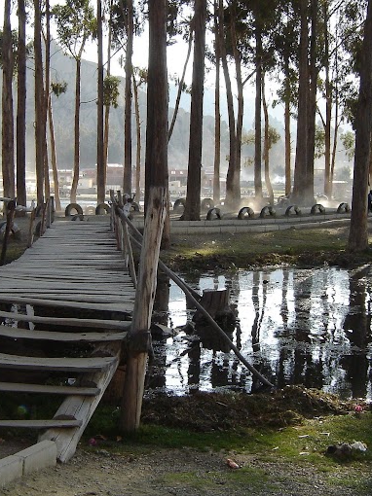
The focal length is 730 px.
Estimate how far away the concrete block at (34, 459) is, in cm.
454.3
